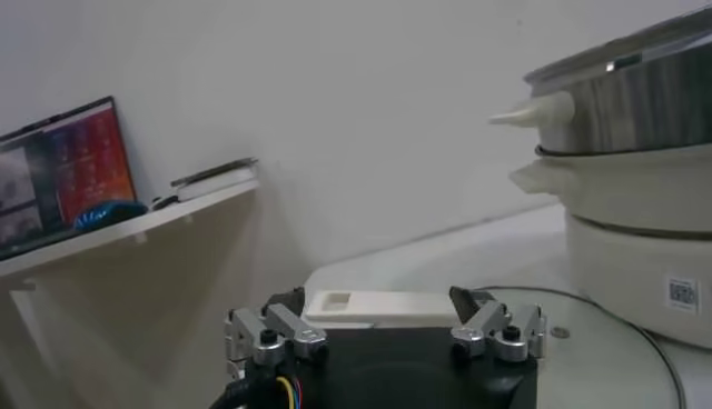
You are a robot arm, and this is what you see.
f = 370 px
Estimate the extra distance from the camera to pixel 193,229 compared with pixel 550,213. Answer: Pixel 193,229 is more remote from the camera than pixel 550,213 by 13.0 cm.
Find the depth of pixel 368,262. Answer: The z-distance from the camera to pixel 368,262 is 67.5 cm.
What depth does the camera see pixel 666,275 at? Answer: The z-distance from the camera to pixel 666,275 is 24.3 cm.
For this image, determine the depth of pixel 355,121. Answer: Pixel 355,121 sits 68.1 cm from the camera.
Looking at this photo, what's the depth of pixel 323,120? Answer: The distance between the camera and pixel 323,120 comes out to 68.6 cm.
the depth at pixel 495,87? Answer: The camera sees pixel 495,87 at a depth of 64.4 cm.
